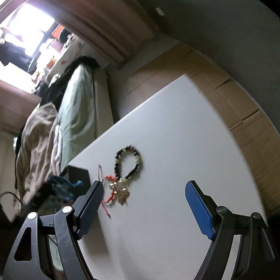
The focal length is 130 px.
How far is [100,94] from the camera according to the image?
37.31 inches

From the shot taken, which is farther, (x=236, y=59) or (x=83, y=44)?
(x=83, y=44)

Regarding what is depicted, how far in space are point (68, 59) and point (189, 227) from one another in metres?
1.765

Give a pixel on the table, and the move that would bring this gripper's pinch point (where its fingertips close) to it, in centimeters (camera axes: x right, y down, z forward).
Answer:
(184, 140), offset (6.1, -4.4, 6.2)

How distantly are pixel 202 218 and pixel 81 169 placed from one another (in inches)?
11.42

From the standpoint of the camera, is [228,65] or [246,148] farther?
[228,65]

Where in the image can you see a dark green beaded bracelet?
(129, 163)

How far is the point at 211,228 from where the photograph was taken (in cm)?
5.9

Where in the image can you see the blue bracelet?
[61,185]

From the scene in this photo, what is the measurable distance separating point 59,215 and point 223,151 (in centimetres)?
18.3

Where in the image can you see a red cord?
(107,196)

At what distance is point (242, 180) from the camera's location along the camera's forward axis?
118 mm

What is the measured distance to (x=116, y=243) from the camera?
0.192m

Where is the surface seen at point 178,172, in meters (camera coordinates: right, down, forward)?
(0.055, 0.046, 0.178)

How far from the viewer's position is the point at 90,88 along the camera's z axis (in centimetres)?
86.7

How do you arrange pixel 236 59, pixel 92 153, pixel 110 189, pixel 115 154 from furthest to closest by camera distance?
pixel 236 59
pixel 92 153
pixel 115 154
pixel 110 189

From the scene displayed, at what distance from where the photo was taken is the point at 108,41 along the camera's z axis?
3.551ft

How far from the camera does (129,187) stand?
222 mm

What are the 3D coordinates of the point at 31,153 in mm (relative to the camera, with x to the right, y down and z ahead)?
(-587, 58, 538)

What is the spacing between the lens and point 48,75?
1.255 meters

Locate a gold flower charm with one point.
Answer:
(120, 190)

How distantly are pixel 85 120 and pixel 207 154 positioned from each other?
0.633 meters
